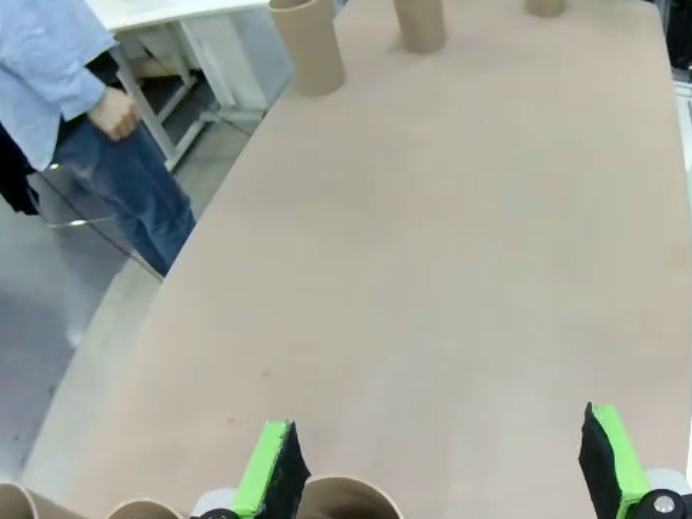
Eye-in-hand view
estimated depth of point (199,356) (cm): 54.1
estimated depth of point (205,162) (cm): 224.4
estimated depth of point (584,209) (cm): 53.6
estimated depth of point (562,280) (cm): 49.1
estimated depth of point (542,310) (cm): 47.7
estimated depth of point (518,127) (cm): 63.4
